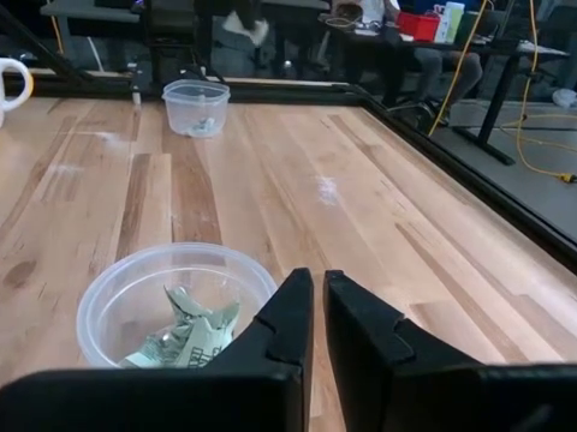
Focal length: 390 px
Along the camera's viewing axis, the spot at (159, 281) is 0.245 m out.
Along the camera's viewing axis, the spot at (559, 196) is 2.462 m out.
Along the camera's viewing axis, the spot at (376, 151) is 0.582 m out.
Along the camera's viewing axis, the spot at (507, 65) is 2.795 m out.
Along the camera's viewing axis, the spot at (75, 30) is 1.048 m out.
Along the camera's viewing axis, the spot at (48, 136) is 0.497 m out.
